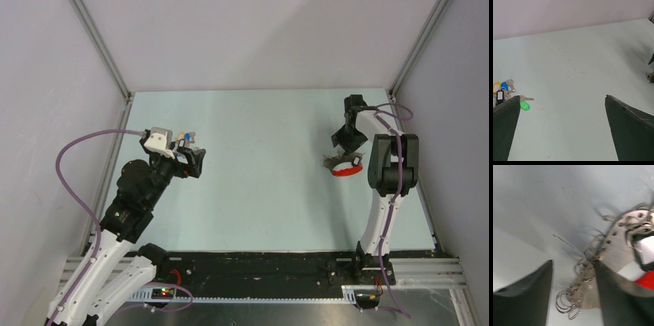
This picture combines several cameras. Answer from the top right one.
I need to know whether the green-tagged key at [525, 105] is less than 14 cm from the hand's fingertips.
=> No
